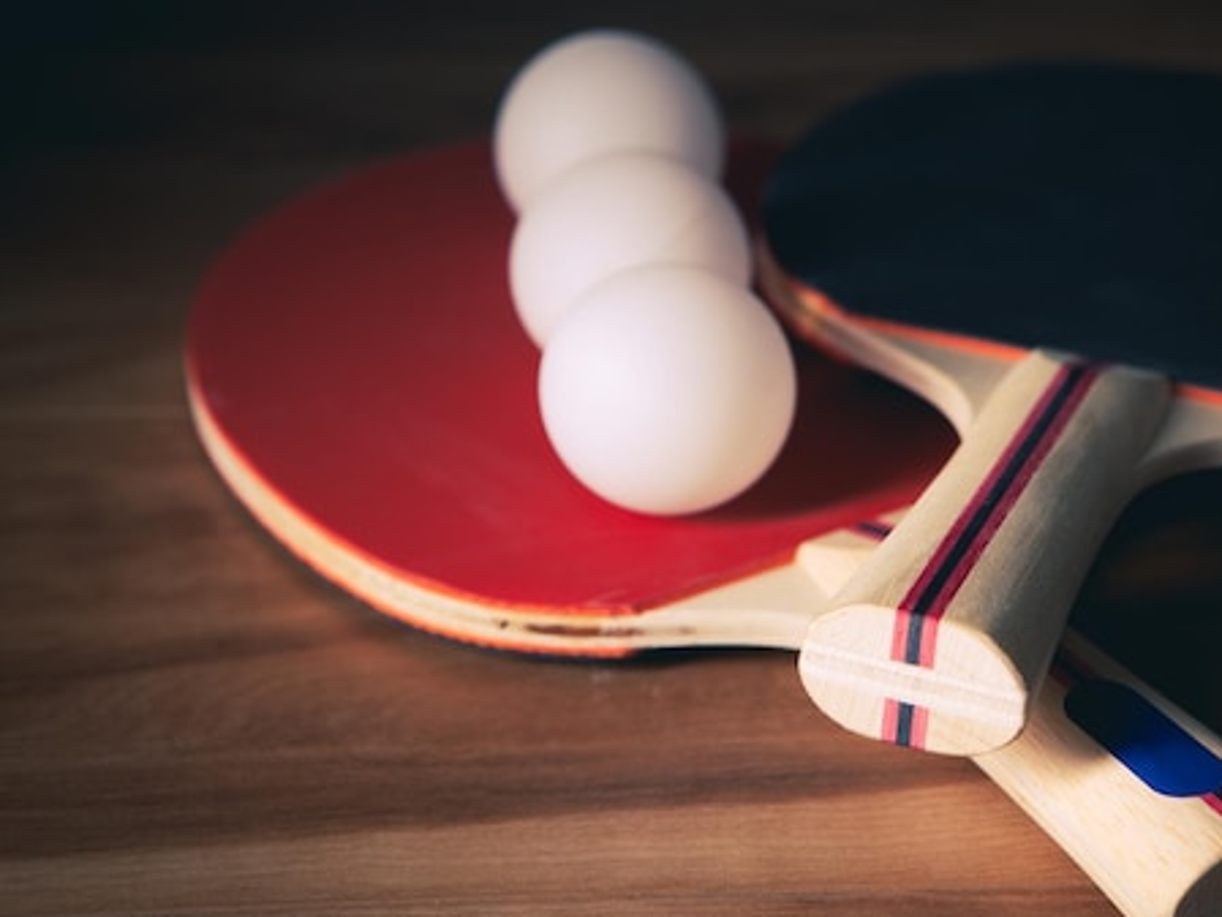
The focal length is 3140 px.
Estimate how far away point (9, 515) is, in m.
0.548
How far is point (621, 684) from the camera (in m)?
0.497
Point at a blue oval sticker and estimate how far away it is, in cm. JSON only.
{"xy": [1144, 738], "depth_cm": 45.1}
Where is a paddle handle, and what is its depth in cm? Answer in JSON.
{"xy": [986, 561], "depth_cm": 44.6}
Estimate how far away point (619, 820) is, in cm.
46.8
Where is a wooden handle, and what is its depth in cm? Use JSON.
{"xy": [1152, 806], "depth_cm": 43.5}
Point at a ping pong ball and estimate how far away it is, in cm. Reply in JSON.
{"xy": [668, 390], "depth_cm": 48.4}
